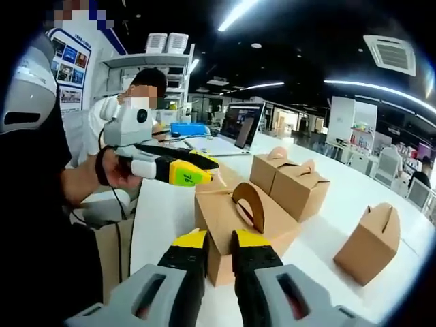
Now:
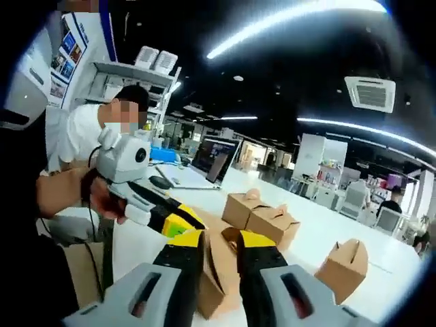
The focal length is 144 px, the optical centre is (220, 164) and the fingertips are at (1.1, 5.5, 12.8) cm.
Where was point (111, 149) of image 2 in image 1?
[114, 119]
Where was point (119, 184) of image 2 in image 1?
[125, 147]
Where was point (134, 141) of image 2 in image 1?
[135, 106]
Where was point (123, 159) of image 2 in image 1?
[125, 122]
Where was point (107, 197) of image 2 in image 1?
[118, 164]
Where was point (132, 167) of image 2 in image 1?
[135, 128]
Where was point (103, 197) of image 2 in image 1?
[115, 167]
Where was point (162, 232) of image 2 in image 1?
[169, 181]
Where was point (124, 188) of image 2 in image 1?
[130, 149]
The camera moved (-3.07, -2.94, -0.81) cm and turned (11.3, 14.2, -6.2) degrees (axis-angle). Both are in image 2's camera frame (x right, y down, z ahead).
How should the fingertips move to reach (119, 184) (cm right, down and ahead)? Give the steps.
In image 1: (125, 147)
Lens distortion: too large to triangulate
Estimated depth ≈ 15.5 cm
Right of the camera ≈ -13.3 cm
Down from the camera ≈ 2.8 cm
Offset = (right, down, depth) - fingertips = (-13.3, 2.8, 15.5) - (1.1, 5.5, 12.8) = (-14.4, -2.7, 2.7) cm
Between the fingers? no
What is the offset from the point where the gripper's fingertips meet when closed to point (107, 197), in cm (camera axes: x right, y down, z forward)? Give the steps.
In image 1: (118, 164)
Lens distortion: too large to triangulate
Estimated depth ≈ 15.5 cm
Right of the camera ≈ -16.1 cm
Down from the camera ≈ 4.8 cm
Offset = (right, down, depth) - fingertips = (-16.1, 4.8, 15.5) - (1.1, 5.5, 12.8) = (-17.2, -0.7, 2.7) cm
Between the fingers? no
